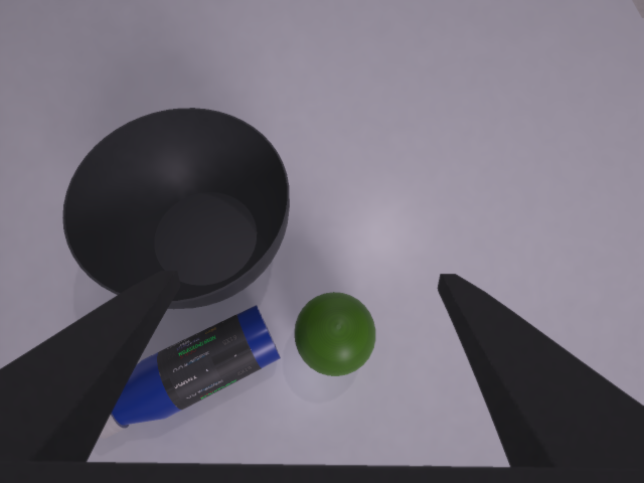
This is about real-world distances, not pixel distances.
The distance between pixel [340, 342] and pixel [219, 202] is 17 centimetres.
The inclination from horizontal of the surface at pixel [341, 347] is 26 deg.
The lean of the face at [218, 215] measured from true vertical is 90 deg.
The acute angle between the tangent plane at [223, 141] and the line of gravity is 14 deg.
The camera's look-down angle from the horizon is 68 deg.
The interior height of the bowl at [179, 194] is 7 centimetres.
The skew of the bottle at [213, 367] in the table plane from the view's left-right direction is 27 deg.
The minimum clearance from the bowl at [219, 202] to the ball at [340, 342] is 4 centimetres.
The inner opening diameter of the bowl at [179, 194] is 14 centimetres.
